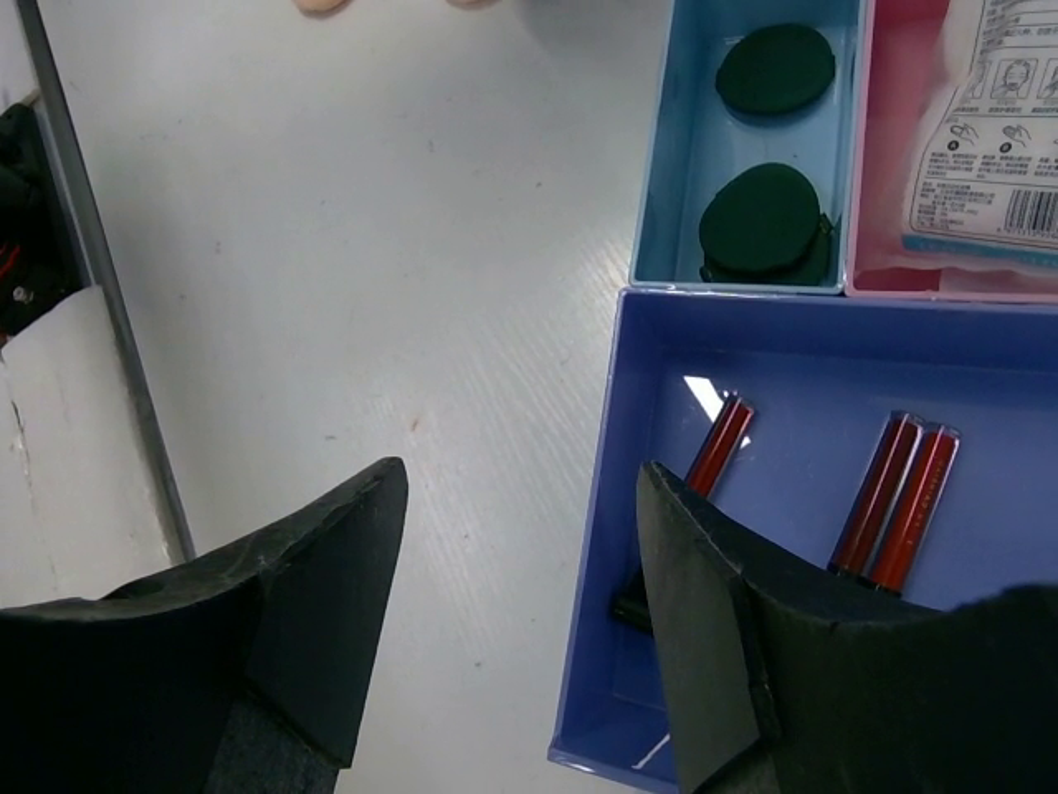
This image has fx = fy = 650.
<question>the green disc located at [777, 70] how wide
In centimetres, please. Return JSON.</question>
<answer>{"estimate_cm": 5.1}</answer>
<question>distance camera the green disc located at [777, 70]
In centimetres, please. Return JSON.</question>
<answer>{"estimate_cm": 30.3}</answer>
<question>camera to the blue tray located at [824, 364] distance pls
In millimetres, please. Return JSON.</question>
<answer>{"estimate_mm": 275}</answer>
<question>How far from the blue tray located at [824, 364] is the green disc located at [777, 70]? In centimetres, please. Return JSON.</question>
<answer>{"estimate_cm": 14.3}</answer>
